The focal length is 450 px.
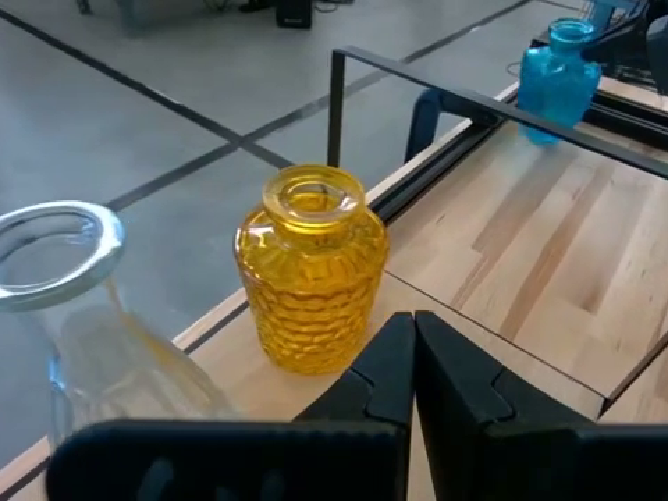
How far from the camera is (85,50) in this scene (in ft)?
9.393

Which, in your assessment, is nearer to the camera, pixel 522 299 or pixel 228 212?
pixel 522 299

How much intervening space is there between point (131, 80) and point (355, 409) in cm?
292.2

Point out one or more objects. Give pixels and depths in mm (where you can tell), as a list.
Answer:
- amber vase (311, 272): 200 mm
- clear vase (60, 320)

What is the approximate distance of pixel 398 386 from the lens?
67 mm

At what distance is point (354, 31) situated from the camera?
10.890 ft

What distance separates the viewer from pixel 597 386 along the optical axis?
29.1 cm

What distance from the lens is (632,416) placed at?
27.5 centimetres

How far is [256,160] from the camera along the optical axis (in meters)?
2.041

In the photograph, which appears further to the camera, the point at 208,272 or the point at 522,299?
the point at 208,272

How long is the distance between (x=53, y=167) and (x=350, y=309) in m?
2.132

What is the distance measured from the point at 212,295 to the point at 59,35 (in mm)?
2538

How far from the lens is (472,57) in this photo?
10.134ft

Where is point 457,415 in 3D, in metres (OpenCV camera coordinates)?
(0.019, 0.025, 0.067)

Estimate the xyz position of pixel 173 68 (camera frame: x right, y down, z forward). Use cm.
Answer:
(-92.7, -105.7, 271.8)

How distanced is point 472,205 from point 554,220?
8.1cm

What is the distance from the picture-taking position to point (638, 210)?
43.6 centimetres

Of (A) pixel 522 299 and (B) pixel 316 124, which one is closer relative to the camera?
(A) pixel 522 299
